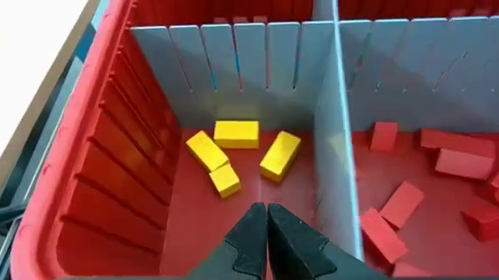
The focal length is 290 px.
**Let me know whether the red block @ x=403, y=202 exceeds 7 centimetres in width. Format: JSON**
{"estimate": false}

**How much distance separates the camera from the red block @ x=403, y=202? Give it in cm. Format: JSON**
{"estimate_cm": 35.5}

